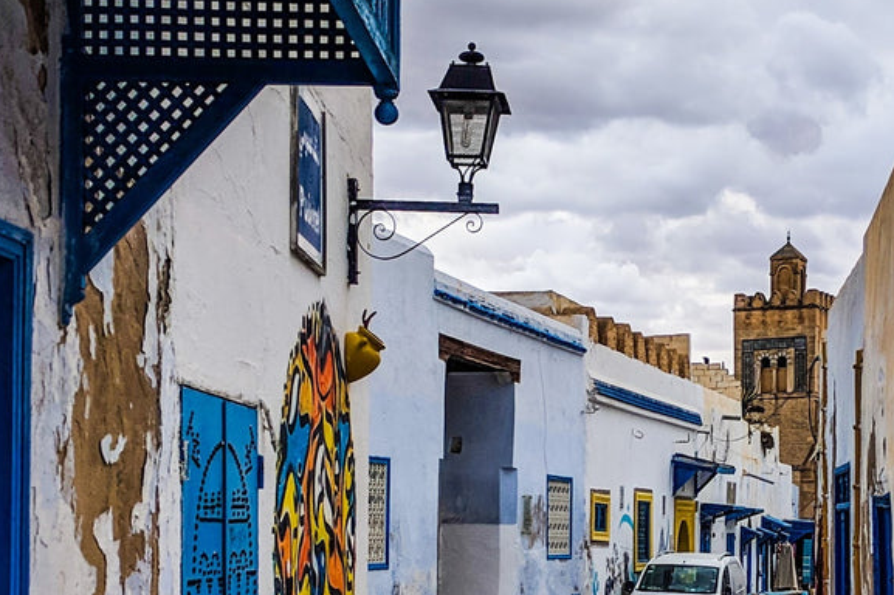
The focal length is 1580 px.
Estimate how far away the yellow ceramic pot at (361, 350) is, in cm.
786.7
